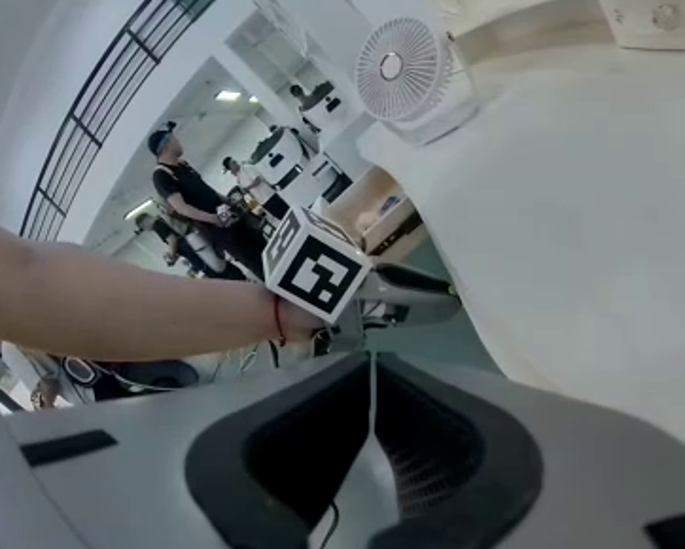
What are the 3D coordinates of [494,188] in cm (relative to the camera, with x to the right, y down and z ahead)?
(14.0, -7.6, 23.1)

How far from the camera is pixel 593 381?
103 mm

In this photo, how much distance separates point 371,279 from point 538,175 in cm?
18.4

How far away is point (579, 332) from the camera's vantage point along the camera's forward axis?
11.9cm

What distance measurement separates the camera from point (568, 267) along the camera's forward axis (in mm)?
141

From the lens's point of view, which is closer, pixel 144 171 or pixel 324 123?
pixel 324 123

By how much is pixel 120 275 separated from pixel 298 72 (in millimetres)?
4164

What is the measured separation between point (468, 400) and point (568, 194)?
0.180 meters

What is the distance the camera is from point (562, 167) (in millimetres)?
177

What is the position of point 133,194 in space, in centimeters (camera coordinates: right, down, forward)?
(-350.2, -117.7, 415.5)

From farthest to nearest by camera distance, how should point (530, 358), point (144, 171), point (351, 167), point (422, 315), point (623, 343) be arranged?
point (144, 171) → point (351, 167) → point (422, 315) → point (530, 358) → point (623, 343)

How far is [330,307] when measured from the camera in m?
0.248

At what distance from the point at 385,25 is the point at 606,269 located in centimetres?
40.7

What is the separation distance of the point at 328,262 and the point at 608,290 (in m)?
0.192

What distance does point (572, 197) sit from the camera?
0.159 m

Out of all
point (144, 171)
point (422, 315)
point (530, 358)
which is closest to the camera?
point (530, 358)

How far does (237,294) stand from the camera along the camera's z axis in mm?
254

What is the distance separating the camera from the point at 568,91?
207 mm

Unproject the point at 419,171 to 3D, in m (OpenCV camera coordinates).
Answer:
(0.106, -0.143, 0.370)

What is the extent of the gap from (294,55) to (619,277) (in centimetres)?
435.4

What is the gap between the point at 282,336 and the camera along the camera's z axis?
274 millimetres

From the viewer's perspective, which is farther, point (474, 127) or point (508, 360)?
point (474, 127)
